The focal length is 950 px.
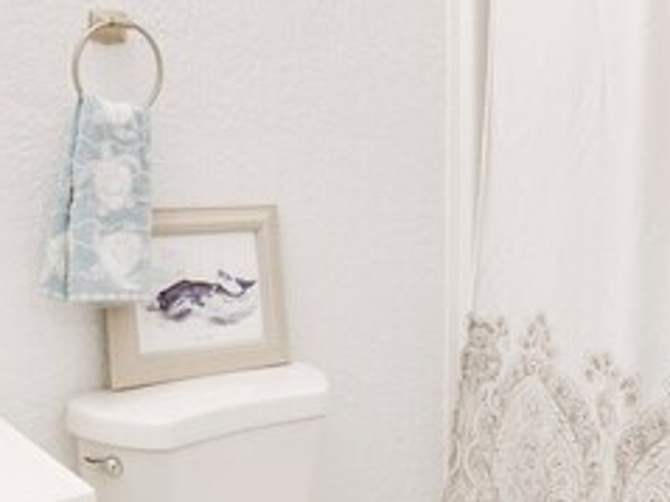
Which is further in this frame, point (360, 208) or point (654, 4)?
point (360, 208)

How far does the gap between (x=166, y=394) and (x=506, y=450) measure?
0.70 metres

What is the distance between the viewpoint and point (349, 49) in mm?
1816

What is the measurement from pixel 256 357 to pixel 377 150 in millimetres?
476

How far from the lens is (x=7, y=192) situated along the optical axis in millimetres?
1481

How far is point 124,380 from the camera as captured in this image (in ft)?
5.13

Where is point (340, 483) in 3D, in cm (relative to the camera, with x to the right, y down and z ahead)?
(1, 45, 192)

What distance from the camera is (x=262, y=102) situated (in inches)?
67.7

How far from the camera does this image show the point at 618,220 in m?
1.63

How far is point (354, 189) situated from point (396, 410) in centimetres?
46

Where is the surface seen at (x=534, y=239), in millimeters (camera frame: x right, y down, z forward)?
(375, -25, 1809)

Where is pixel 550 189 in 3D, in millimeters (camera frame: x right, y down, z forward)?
(397, -117, 1758)

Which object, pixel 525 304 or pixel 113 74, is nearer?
pixel 113 74

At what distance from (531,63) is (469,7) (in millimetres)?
232

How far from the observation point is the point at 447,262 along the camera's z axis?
2.01 meters

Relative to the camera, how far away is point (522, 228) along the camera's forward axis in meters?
1.83

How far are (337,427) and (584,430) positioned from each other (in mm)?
468

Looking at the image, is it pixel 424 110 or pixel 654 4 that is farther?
pixel 424 110

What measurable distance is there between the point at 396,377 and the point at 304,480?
42cm

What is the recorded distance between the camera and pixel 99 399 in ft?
5.04

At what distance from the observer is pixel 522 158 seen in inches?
71.3
